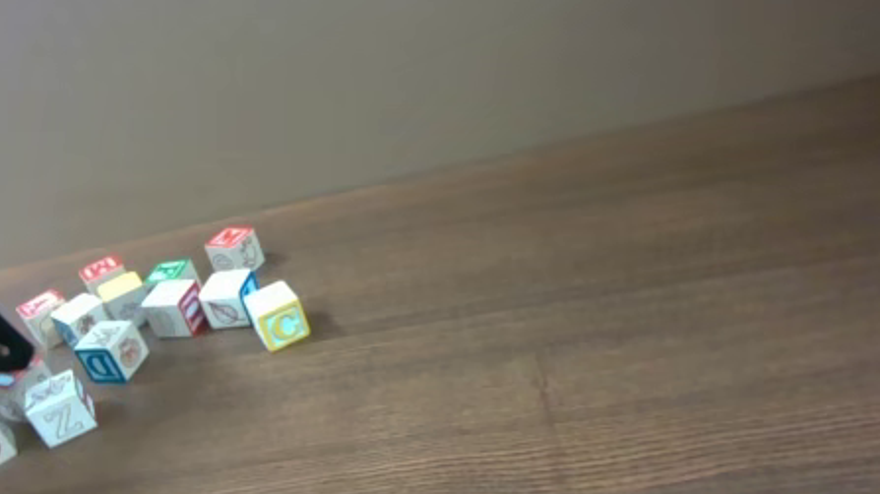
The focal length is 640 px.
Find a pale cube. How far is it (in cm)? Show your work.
Position in the image: (60, 408)
Edges: (45, 381), (74, 437)
Span in pixels = sqrt((74 - 45)**2 + (437 - 381)**2) = 63 px
Physical span ~ 3.8 cm
Distance from the camera = focal length * physical span / span in pixels = 640 * 3.8 / 63 = 38.6 cm
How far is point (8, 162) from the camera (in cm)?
58.3
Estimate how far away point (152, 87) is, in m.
0.549
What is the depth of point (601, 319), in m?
0.368
